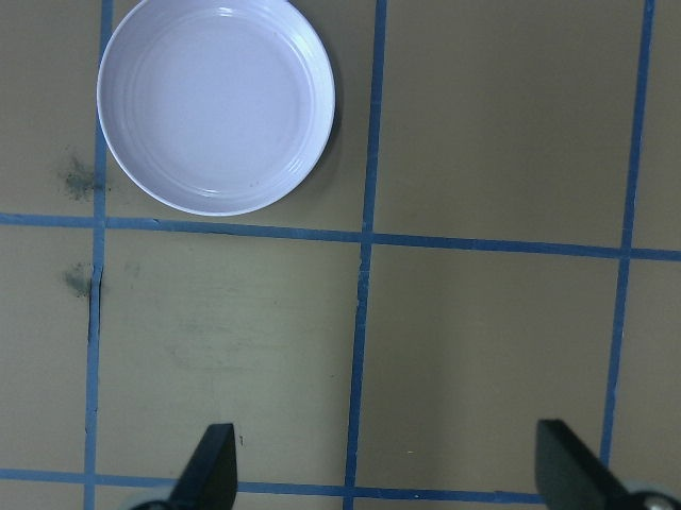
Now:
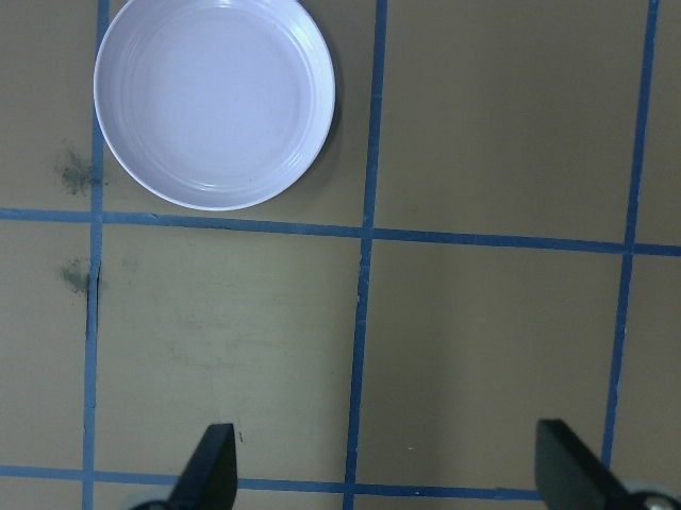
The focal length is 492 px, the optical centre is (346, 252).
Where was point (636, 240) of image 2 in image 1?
[633, 245]
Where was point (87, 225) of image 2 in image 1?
[90, 230]
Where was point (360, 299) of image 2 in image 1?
[359, 303]
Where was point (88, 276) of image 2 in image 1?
[91, 281]
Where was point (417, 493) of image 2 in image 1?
[417, 496]
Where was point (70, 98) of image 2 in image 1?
[74, 105]
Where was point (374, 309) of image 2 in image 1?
[373, 313]
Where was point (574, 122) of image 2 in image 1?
[570, 129]
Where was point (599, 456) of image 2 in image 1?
[598, 457]
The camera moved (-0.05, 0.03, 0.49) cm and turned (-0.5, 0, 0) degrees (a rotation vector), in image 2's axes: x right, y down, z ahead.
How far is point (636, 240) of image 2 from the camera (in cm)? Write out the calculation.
Match in image 1: (633, 245)
Lens distortion: small
Without the rotation = (633, 245) rotated by (0.5, 0, 0) degrees = (633, 241)
Parallax in x = 633 - 636 = -3 px, too small to triangulate
Estimated depth ≈ 44.8 cm
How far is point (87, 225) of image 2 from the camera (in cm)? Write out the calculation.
Match in image 1: (90, 230)
Lens distortion: small
Without the rotation = (90, 230) rotated by (0.5, 0, 0) degrees = (90, 226)
Parallax in x = 90 - 87 = 3 px, too small to triangulate
Estimated depth ≈ 43.3 cm
